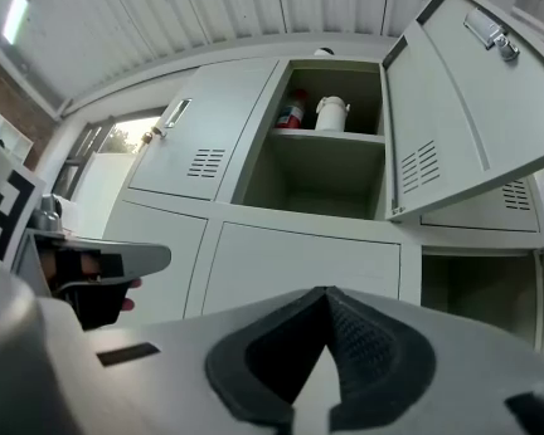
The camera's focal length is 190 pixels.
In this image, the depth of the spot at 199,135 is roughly 15.5 inches.
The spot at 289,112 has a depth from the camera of 18.5 inches.
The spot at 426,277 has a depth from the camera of 19.6 inches.
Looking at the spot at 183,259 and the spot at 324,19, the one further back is the spot at 324,19.
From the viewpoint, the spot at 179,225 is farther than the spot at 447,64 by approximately 7.6 inches.
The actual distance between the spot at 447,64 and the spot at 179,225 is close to 19.5 inches.
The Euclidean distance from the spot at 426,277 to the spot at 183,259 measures 27.2 inches.
